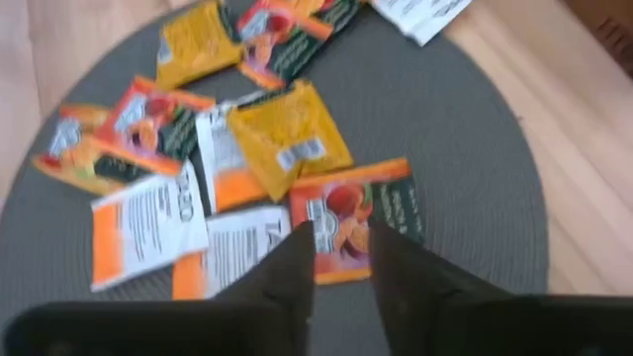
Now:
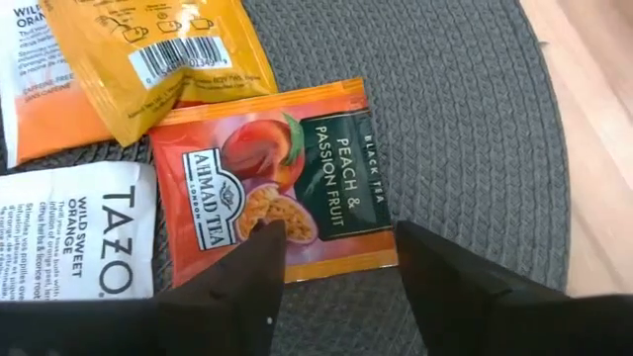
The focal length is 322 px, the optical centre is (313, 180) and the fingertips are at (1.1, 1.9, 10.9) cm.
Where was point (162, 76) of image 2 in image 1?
[292, 164]
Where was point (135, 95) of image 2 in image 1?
[280, 175]
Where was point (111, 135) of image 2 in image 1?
[267, 194]
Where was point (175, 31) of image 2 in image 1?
[296, 138]
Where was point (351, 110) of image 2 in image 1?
[400, 172]
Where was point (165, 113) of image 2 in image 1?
[295, 181]
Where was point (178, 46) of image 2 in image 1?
[299, 148]
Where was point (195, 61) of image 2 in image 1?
[307, 154]
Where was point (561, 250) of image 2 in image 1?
[543, 248]
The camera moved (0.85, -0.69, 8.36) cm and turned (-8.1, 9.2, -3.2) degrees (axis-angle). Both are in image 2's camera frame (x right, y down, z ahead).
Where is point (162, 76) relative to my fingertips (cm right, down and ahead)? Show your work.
Match in image 1: (292, 164)
Lens distortion: small
With the camera's turn undone = (292, 164) rotated by (8.1, -9.2, 3.2) degrees = (240, 114)
Shift in x = 240 - 162 = 78 px
Pixels from centre = 240 - 313 = -73 px
Depth = (focal length · move right - pixels from centre · move ahead) / shift = (322 · 0.85 - (-73) · 8.36) / 78 = (273.7 - (-610.28)) / 78 = 883.98 / 78 = 11.3 cm
Right of the camera = (x - centre x) · depth / focal length = (162 - 313) · 11.3 / 322 = -5.3 cm
Down from the camera = (y - centre y) · depth / focal length = (76 - 180) · 11.3 / 322 = -3.6 cm
From the fingertips = (right, down, depth) - fingertips = (-5.3, -3.6, 11.3) - (1.1, 1.9, 10.9) = (-6.4, -5.5, 0.4) cm
Between the fingers? no
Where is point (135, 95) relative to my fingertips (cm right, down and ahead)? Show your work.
Match in image 1: (280, 175)
Lens distortion: small
With the camera's turn undone = (280, 175) rotated by (8.1, -9.2, 3.2) degrees = (227, 125)
Shift in x = 227 - 135 = 92 px
Pixels from centre = 227 - 313 = -86 px
Depth = (focal length · move right - pixels from centre · move ahead) / shift = (322 · 0.85 - (-86) · 8.36) / 92 = (273.7 - (-718.96)) / 92 = 992.66 / 92 = 10.8 cm
Right of the camera = (x - centre x) · depth / focal length = (135 - 313) · 10.8 / 322 = -6.0 cm
Down from the camera = (y - centre y) · depth / focal length = (95 - 180) · 10.8 / 322 = -2.9 cm
From the fingertips = (right, down, depth) - fingertips = (-6.0, -2.9, 10.8) - (1.1, 1.9, 10.9) = (-7.1, -4.8, -0.1) cm
Between the fingers? no
